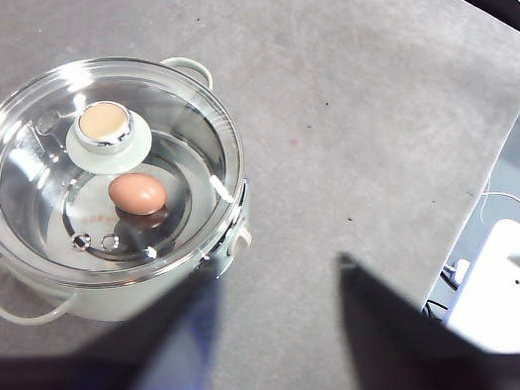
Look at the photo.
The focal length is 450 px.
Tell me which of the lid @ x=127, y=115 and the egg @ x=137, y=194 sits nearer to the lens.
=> The lid
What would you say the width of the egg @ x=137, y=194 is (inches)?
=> 2.4 in
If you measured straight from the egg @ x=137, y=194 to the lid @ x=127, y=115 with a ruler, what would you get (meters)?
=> 0.128 m
